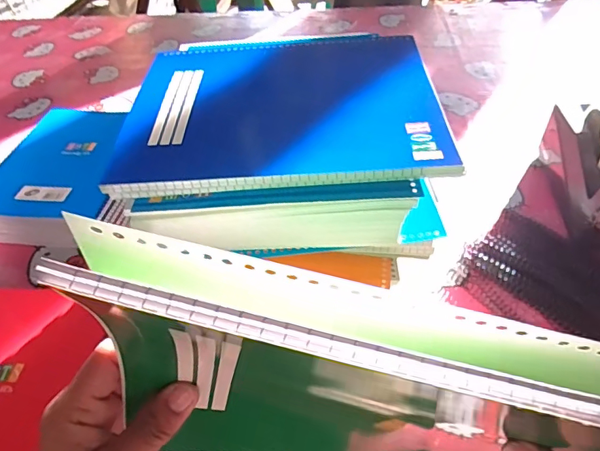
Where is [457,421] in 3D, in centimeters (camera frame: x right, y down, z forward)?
(14.0, 17.5, 40.8)

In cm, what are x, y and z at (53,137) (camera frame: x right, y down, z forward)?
(-36.8, -13.1, 67.3)

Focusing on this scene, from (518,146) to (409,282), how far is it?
33.5cm

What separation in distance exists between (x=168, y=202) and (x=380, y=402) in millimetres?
204

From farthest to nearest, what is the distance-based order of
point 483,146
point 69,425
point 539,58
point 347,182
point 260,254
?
1. point 539,58
2. point 483,146
3. point 260,254
4. point 347,182
5. point 69,425

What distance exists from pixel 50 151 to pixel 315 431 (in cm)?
53.6

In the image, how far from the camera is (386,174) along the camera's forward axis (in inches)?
12.06

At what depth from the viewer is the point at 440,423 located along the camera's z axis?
41.0cm

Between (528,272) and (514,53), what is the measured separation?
61.8 centimetres

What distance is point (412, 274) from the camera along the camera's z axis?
1.774 feet

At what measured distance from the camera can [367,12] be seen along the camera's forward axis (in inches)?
44.72

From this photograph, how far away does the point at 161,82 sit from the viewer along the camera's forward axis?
0.398 m

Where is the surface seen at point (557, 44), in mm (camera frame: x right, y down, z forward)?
(549, -384, 976)

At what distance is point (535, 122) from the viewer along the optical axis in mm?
759

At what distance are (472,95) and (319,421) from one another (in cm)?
65.7

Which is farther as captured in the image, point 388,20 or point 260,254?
point 388,20

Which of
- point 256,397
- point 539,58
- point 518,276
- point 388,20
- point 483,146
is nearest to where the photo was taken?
point 256,397

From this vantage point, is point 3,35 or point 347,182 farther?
point 3,35

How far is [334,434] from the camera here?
427 millimetres

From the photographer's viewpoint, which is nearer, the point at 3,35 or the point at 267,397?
the point at 267,397

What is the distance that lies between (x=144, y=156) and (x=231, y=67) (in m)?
0.136

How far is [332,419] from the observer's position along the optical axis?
1.406 feet

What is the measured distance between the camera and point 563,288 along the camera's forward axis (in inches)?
19.52
